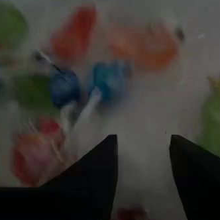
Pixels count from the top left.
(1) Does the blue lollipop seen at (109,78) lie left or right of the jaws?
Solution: Left
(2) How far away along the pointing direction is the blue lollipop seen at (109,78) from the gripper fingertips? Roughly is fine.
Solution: About 3 centimeters
